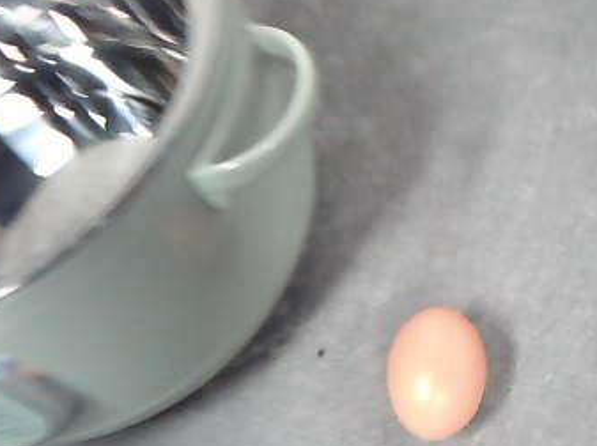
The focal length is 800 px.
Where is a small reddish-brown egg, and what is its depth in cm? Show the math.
Position in the image: (438, 372)
Endpoints: (437, 307), (437, 439)
Size in the image = 439 − 307 = 132 px
True size ≈ 5.7 cm
Depth = focal length × true size / size in the image = 800 × 5.7 / 132 = 34.5 cm
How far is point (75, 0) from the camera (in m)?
0.365
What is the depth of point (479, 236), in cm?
39.2
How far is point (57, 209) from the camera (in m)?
0.417
